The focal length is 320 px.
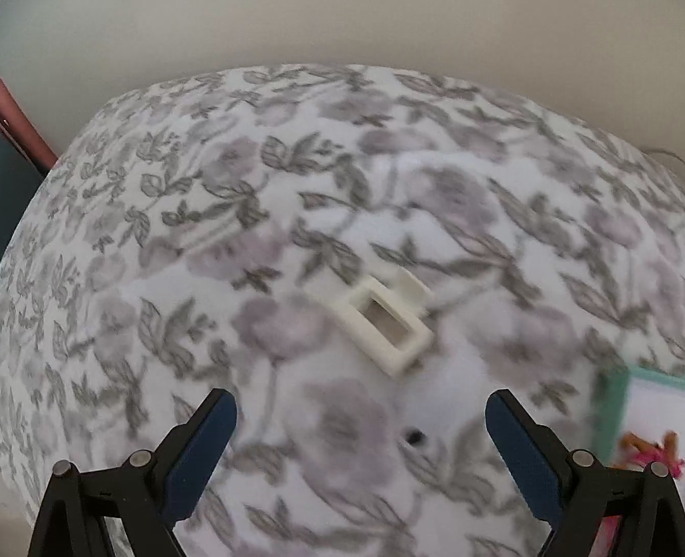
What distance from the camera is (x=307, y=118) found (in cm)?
29.3

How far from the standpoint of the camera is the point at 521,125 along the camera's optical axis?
25.6 centimetres

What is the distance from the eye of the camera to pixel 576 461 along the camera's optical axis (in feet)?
0.18

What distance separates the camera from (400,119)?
274 millimetres

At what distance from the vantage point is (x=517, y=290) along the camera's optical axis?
18.8 cm

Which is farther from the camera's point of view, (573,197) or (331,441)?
(573,197)

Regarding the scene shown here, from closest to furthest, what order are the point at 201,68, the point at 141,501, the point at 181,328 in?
the point at 141,501, the point at 181,328, the point at 201,68

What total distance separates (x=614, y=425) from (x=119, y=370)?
1.170ft

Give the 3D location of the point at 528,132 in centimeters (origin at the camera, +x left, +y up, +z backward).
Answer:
(-18.1, 15.0, -25.1)

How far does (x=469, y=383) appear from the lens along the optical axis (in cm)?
17.1

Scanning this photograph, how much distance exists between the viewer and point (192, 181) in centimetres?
27.9

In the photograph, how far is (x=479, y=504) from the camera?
139mm

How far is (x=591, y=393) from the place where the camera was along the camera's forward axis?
0.501ft

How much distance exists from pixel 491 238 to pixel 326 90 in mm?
244

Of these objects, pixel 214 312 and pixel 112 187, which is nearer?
pixel 214 312

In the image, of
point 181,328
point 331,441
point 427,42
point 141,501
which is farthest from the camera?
point 427,42

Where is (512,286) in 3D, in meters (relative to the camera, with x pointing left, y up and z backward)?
(-0.114, -0.004, -0.190)

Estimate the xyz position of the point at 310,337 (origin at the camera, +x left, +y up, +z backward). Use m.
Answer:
(0.021, -0.037, -0.198)

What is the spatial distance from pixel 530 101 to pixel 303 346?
353 millimetres

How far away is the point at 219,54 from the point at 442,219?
17.44 inches

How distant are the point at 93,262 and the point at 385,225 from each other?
300mm

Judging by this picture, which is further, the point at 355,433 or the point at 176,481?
the point at 355,433

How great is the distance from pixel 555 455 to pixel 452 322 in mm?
126
